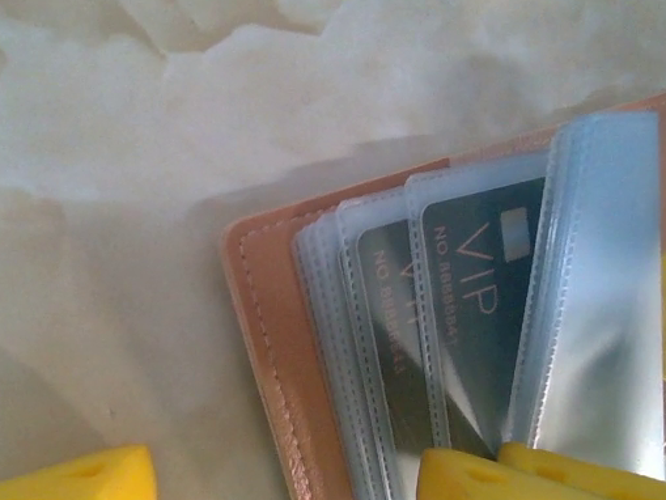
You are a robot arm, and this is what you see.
Query: To get to the dark card @ (x=479, y=234), must the card holder @ (x=590, y=347) move right or left in the picture?
a. right b. left
Result: b
Query: For moving the card holder @ (x=590, y=347) to the dark card @ (x=479, y=234), state the direction in the image: up or down.
a. up b. down
Result: a
Query: Does 6cm of forward motion undershoot the dark card @ (x=479, y=234), in terms of where the gripper's fingertips end up?
a. No b. Yes
Result: a
